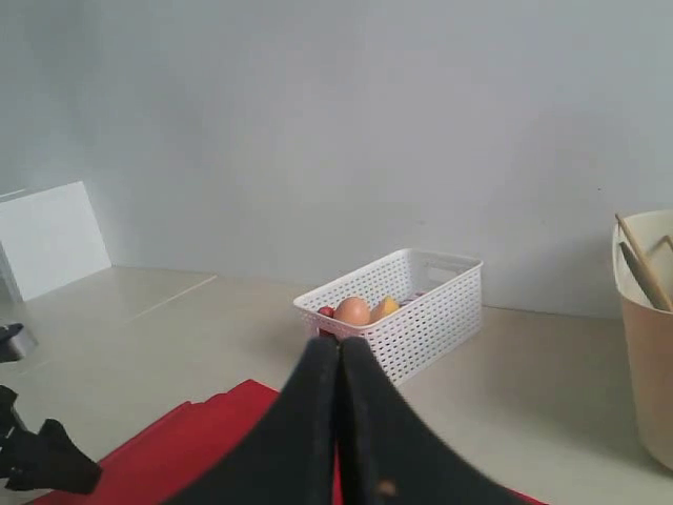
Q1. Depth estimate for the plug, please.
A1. This image doesn't seem to have a plug in it.

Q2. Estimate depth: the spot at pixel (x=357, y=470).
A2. Approximately 72 millimetres.

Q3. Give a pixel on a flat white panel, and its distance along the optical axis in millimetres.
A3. (x=47, y=240), 1270 millimetres

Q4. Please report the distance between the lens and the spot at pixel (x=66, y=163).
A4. Approximately 1373 millimetres.

